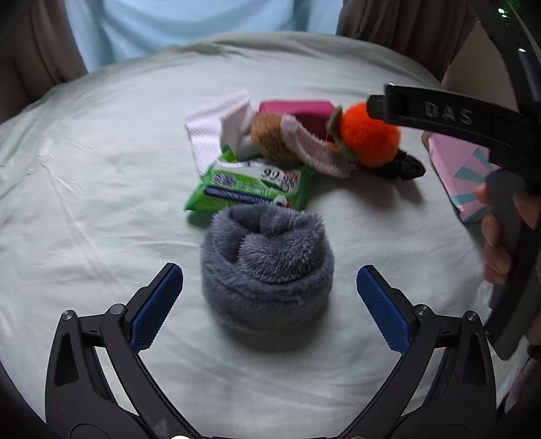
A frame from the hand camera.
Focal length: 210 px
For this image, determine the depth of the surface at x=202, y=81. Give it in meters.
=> 0.300 m
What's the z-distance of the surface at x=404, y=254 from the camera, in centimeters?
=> 16.7 cm
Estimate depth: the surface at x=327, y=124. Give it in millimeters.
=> 197 mm
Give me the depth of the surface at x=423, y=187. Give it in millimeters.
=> 208 mm
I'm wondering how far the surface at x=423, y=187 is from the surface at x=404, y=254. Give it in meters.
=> 0.106 m
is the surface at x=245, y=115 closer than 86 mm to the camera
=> nope
